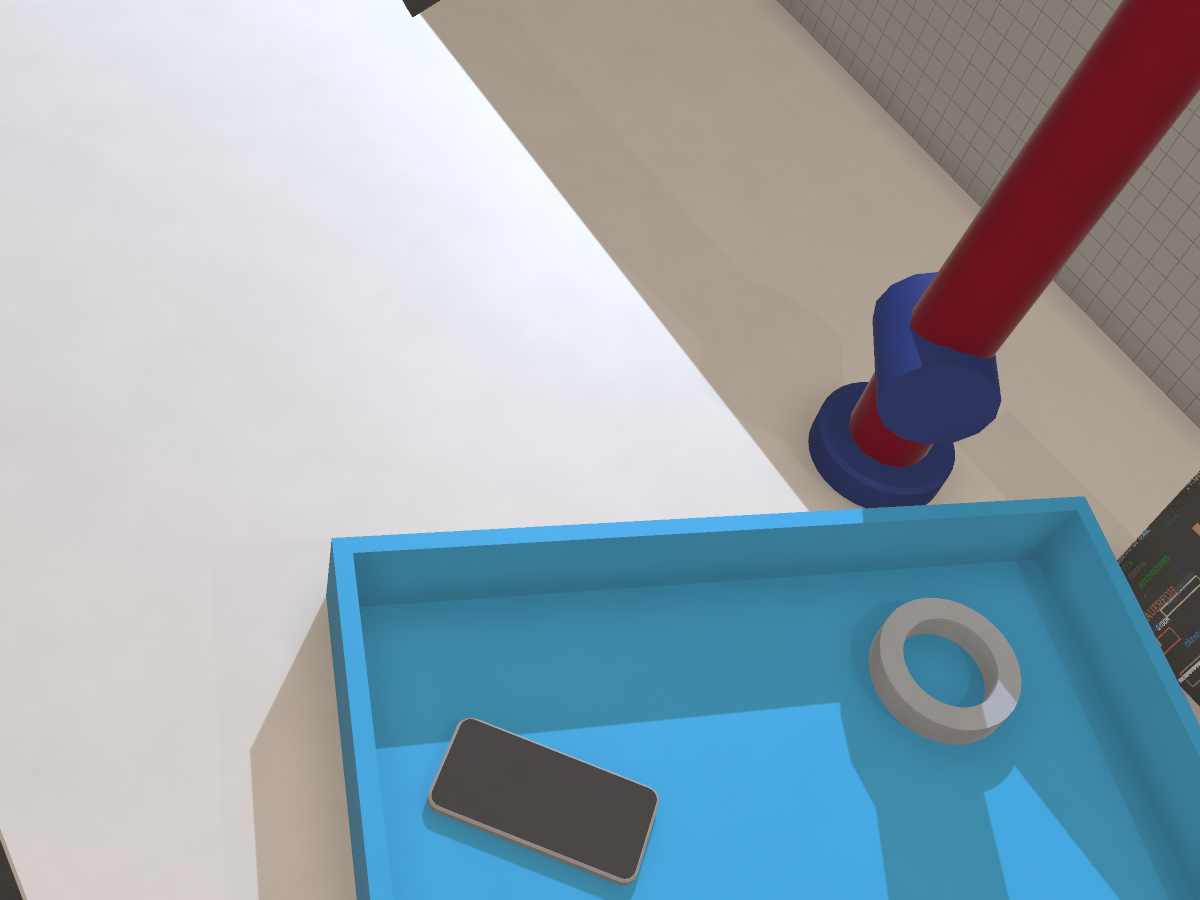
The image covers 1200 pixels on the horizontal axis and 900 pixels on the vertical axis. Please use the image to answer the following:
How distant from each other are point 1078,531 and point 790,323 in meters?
0.33

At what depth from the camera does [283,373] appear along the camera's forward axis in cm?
109.0

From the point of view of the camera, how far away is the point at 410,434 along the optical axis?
107.9 centimetres

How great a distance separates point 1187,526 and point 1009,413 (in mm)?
243

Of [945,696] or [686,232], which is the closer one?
[945,696]

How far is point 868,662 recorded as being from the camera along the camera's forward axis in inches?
40.68

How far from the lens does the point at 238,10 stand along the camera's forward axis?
136.3cm

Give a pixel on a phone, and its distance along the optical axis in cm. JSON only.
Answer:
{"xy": [544, 800], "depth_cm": 90.1}

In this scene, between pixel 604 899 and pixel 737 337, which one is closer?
pixel 604 899

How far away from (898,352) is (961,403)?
6.2 cm

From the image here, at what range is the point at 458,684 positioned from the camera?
0.95 meters

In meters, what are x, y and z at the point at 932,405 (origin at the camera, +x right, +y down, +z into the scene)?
(0.256, -0.034, 1.036)

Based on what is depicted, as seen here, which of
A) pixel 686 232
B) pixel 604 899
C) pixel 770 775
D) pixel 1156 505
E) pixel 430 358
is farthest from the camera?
pixel 686 232

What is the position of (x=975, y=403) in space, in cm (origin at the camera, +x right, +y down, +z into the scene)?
(28.7, -3.6, 103.0)

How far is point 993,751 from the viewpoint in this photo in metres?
1.01

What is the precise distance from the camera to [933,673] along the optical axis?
1040 millimetres

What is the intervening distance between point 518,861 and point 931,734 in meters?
0.33

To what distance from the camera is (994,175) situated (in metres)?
1.39
